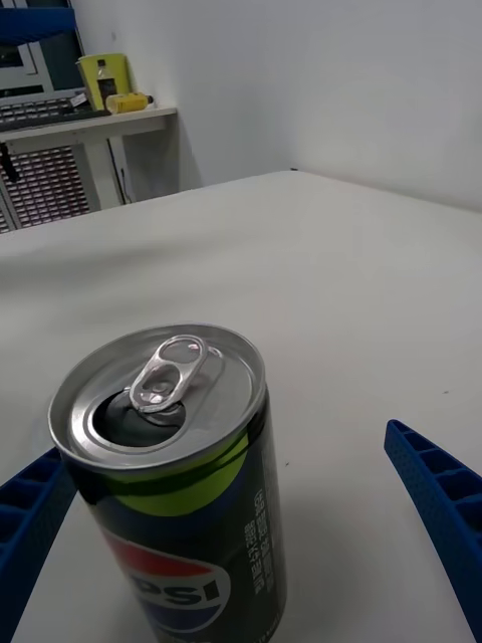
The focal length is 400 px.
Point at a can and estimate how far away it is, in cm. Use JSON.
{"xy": [176, 454], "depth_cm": 7.8}
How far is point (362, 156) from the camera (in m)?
0.627
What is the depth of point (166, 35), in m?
1.239
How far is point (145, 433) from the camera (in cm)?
8.5
